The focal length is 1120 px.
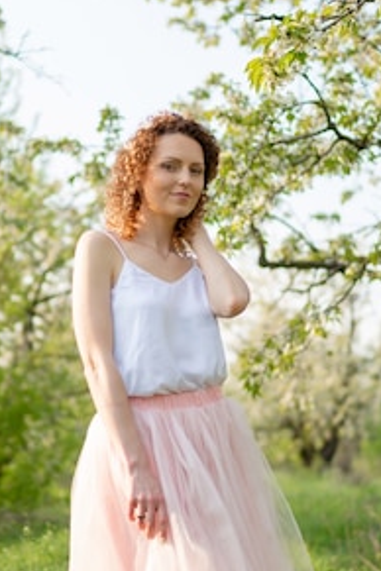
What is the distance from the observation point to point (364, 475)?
20.7 m

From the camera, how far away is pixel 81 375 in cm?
1232

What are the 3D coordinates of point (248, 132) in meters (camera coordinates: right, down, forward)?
(0.32, -0.85, 6.27)

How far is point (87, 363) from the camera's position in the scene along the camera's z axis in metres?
2.88

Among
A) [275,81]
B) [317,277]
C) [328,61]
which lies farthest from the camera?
[317,277]

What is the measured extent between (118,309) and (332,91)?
142 inches

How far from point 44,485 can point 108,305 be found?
737 centimetres

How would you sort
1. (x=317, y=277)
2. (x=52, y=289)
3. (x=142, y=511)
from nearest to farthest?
(x=142, y=511) → (x=317, y=277) → (x=52, y=289)

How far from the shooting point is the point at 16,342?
1076 centimetres

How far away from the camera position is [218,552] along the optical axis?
277cm

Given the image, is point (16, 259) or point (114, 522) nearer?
point (114, 522)

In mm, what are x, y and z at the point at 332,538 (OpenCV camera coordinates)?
(1142, 2030, 8892)

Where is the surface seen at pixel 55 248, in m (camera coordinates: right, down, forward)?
(-1.44, -0.40, 11.97)

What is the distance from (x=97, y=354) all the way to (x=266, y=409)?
18.5 metres

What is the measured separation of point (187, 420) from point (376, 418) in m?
19.3

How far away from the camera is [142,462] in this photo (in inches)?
110

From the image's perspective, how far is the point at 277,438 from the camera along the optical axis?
2146cm

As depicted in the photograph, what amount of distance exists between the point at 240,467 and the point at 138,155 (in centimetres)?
90

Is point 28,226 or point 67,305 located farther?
point 67,305

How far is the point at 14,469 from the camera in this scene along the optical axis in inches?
375

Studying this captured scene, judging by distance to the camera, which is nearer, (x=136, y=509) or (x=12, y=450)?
(x=136, y=509)

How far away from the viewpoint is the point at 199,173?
10.3 ft

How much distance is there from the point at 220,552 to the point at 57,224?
30.9ft
